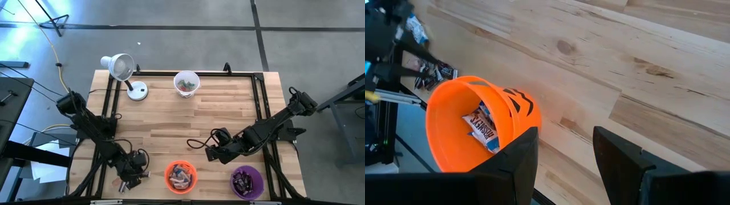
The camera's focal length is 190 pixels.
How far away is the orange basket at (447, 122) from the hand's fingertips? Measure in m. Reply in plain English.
The orange basket at (447, 122) sits 0.247 metres from the gripper's fingertips.
